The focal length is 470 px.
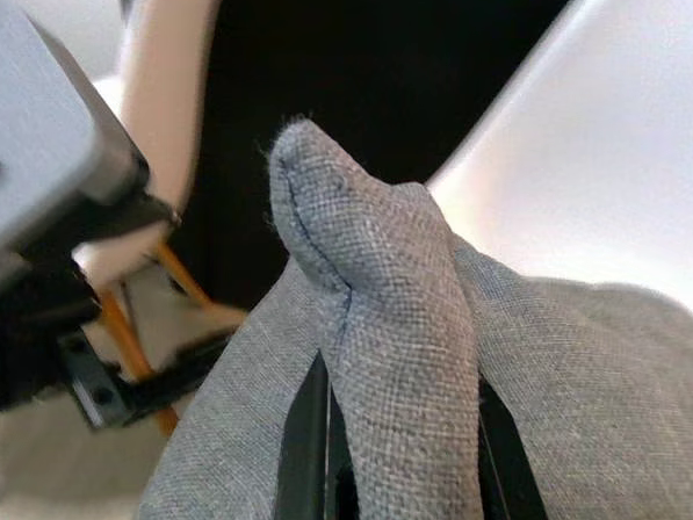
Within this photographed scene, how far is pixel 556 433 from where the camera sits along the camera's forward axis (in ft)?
0.334

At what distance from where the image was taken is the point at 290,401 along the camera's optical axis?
11.3cm

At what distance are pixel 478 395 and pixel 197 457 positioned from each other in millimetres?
74

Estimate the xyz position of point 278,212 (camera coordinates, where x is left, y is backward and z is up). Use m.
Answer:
(0.011, -0.072, 0.007)

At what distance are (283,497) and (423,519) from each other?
0.019 metres

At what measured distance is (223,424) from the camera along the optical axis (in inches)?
4.57

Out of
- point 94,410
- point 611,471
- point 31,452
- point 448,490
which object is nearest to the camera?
point 448,490

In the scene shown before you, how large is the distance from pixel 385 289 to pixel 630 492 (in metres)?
0.078

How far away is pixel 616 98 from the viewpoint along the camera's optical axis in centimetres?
37.7

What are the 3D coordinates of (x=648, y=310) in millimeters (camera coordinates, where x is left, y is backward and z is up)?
(-122, -189, -20)

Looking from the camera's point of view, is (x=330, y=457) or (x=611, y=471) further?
(x=611, y=471)

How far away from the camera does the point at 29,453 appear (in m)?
0.831

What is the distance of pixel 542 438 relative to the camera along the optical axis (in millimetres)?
101

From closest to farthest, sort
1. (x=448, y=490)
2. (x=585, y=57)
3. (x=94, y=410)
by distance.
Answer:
(x=448, y=490)
(x=94, y=410)
(x=585, y=57)

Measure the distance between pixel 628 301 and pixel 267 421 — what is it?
15.8 centimetres

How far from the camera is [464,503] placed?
2.41 inches

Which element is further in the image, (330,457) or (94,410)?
(94,410)

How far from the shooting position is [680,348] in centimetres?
16.3

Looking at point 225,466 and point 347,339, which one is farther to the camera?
point 225,466

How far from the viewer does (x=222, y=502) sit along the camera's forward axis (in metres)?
0.102

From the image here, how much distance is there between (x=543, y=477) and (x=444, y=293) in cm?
5.4

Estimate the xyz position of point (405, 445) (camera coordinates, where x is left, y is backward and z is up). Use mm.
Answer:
(-8, -63, -25)
